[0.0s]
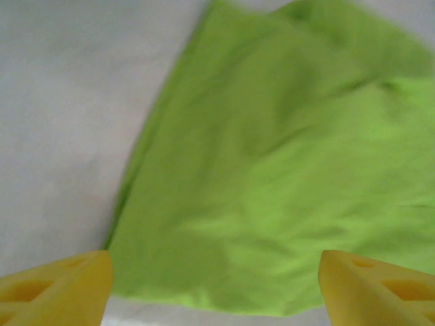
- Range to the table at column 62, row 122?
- 0.212 metres
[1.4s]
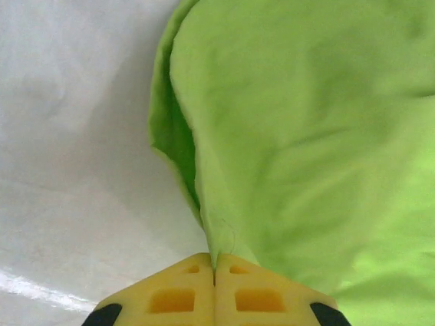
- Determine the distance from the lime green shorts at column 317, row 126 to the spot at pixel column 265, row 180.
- 0.058 metres
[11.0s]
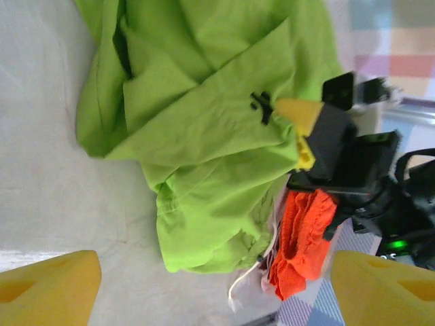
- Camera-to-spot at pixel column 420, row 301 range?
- 0.060 metres
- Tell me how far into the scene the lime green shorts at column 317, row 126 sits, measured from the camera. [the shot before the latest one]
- 0.231 metres
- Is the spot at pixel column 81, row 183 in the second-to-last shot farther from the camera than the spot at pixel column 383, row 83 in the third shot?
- nope
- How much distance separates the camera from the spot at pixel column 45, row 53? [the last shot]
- 0.164 metres
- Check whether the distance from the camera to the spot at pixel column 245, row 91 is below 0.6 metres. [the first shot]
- yep
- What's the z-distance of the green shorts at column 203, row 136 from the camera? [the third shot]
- 0.209 metres
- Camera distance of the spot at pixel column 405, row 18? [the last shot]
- 0.528 metres
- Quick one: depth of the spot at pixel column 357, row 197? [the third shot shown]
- 0.251 metres
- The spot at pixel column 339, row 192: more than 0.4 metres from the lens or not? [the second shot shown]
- nope
